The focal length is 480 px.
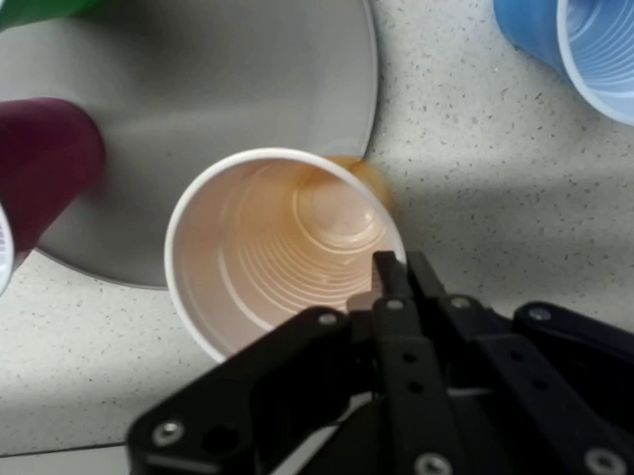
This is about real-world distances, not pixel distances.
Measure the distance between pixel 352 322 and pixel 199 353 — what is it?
0.262 m

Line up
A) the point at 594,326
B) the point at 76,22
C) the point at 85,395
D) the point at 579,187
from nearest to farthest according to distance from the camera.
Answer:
1. the point at 594,326
2. the point at 76,22
3. the point at 579,187
4. the point at 85,395

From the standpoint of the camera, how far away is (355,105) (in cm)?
27.9

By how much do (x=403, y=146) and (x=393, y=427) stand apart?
9.29 inches

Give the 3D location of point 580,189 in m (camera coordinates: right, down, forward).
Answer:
(0.163, -0.030, 0.303)

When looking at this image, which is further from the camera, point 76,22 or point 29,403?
point 29,403

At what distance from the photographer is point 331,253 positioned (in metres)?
0.266

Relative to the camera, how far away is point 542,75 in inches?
10.86

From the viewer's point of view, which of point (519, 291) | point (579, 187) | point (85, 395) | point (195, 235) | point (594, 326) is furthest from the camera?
point (85, 395)

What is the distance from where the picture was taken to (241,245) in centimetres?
21.4

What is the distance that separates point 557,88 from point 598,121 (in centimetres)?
3.3

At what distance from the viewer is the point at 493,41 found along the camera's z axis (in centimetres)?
26.9

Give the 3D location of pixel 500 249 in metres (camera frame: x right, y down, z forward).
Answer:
(0.121, 0.008, 0.321)

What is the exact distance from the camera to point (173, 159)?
297mm

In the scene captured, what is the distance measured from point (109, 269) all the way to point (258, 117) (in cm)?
14.5

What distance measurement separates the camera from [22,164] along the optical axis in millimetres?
206

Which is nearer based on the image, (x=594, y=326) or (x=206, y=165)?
(x=594, y=326)

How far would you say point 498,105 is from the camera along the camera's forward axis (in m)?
0.283

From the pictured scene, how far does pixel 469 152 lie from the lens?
295 millimetres

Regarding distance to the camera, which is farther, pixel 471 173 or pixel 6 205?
pixel 471 173

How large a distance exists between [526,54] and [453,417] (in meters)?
0.250

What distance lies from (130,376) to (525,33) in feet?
1.138

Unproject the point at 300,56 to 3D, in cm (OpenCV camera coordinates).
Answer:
(-0.9, -10.2, 27.1)
